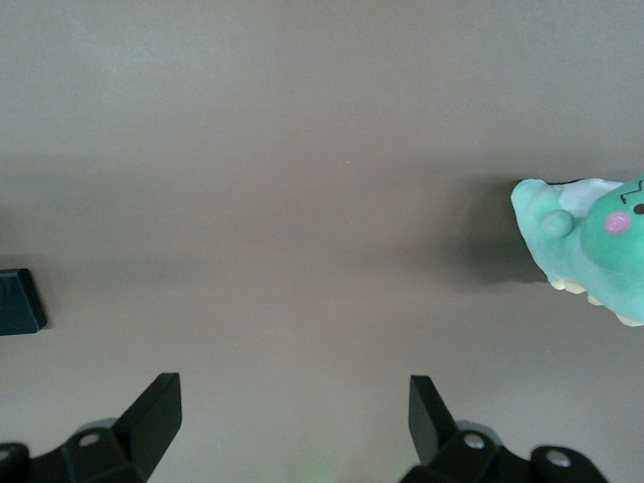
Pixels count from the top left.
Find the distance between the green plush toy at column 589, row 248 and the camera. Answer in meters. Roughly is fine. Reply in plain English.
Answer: 0.32 meters or so.
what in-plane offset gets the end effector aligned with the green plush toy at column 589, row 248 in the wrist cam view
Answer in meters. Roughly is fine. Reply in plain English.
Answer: I'd say 0.23 meters right and 0.04 meters up.
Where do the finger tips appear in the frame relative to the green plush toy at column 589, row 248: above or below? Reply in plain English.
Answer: The finger tips appear below the green plush toy at column 589, row 248 in the frame.
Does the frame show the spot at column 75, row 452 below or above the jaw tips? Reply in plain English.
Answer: In the frame, the spot at column 75, row 452 is below the jaw tips.
